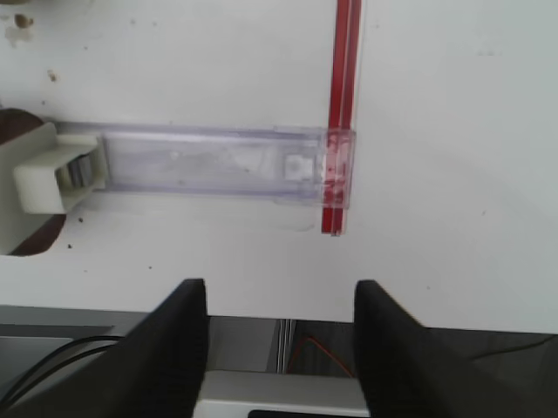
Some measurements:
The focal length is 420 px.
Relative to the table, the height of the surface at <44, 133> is 0.019 m.
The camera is 0.191 m above the table.
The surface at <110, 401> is 0.145 m above the table.
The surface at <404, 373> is 0.129 m above the table.
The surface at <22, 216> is 0.048 m above the table.
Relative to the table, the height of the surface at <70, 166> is 0.032 m.
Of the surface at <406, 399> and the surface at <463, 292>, the surface at <463, 292> is lower.
